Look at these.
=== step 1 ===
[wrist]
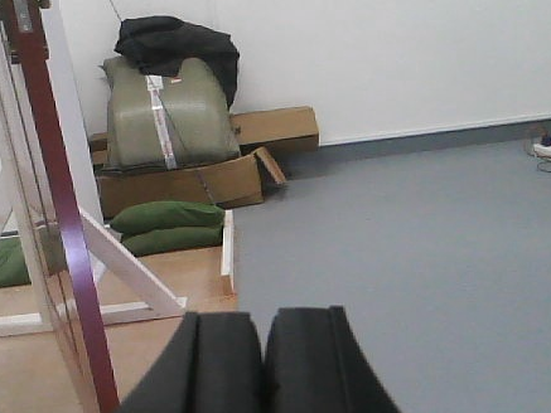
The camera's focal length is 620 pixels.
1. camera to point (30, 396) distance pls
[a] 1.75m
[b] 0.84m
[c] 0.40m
a
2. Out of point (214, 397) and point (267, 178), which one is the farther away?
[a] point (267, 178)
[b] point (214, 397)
a
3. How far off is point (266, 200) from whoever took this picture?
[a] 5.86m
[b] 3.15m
b
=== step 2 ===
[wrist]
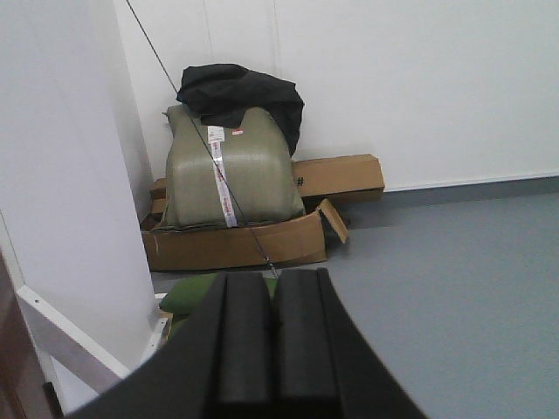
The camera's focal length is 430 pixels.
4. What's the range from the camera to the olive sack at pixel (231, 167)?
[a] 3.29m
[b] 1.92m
b
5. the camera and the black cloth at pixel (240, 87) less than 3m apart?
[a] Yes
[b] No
a
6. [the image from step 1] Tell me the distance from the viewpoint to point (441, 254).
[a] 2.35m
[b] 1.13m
a
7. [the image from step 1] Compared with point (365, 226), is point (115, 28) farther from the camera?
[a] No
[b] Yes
b
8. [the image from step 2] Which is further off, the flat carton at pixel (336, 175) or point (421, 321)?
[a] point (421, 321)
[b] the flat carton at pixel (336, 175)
b
